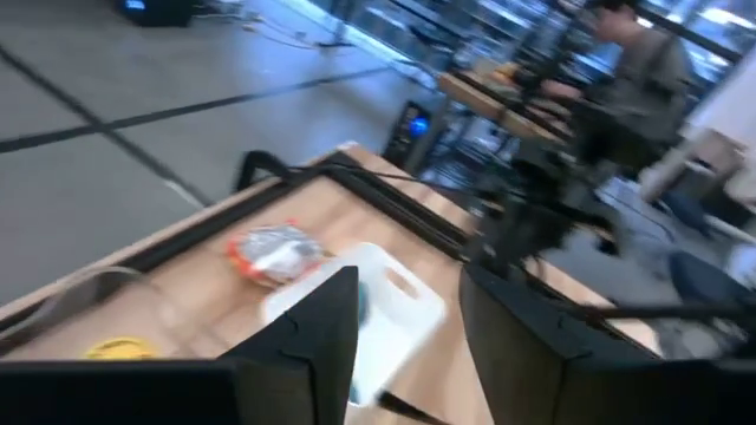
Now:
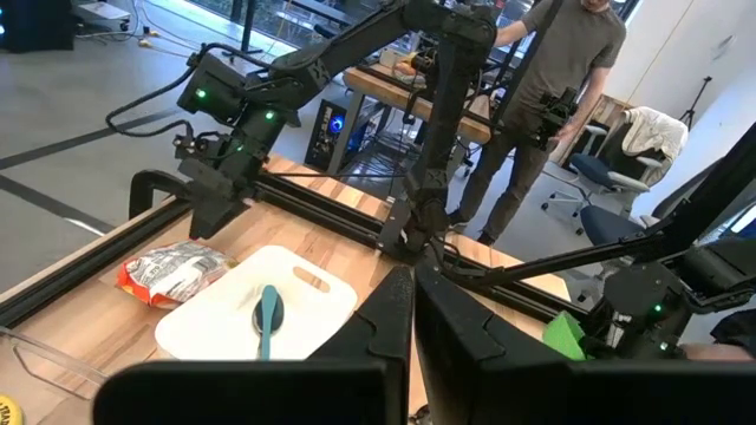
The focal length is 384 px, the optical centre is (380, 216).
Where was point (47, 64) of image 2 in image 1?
[168, 39]
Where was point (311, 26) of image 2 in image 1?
[404, 25]
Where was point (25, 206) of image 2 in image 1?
[134, 163]
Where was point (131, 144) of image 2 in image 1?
[226, 119]
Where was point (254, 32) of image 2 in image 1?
[348, 26]
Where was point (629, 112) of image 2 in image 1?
[742, 154]
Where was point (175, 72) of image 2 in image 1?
[271, 56]
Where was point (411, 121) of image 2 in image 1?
[495, 132]
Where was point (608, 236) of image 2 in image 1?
[700, 290]
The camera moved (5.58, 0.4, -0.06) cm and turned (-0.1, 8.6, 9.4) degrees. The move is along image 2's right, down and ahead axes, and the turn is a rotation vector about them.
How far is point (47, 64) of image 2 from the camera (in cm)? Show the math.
Same point in image 1: (168, 39)
Lens distortion: small
Without the rotation = (168, 39) rotated by (0.1, -8.6, -9.4) degrees = (55, 65)
Shift in x = 55 - 47 = 8 px, too small to triangulate
Estimated depth ≈ 277.3 cm
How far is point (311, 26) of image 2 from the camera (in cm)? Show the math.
Same point in image 1: (404, 25)
Lens distortion: small
Without the rotation = (404, 25) rotated by (0.1, -8.6, -9.4) degrees = (315, 26)
Shift in x = 315 - 311 = 4 px, too small to triangulate
Estimated depth ≈ 461.4 cm
